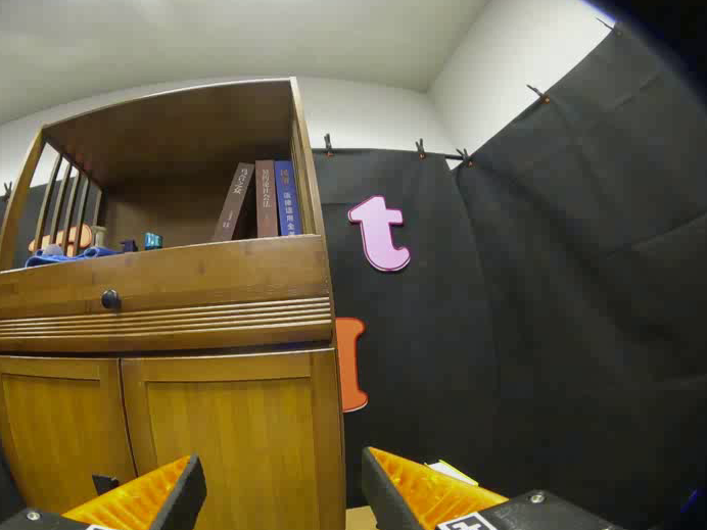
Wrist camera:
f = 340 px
In this image, the depth of point <67, 396> is roughly 0.29m.
In this image, the depth of point <307, 418> is roughly 0.37m.
In this image, the depth of point <100, 485> is roughly 0.24m.
In this image, the depth of point <183, 210> is roughly 0.83m.
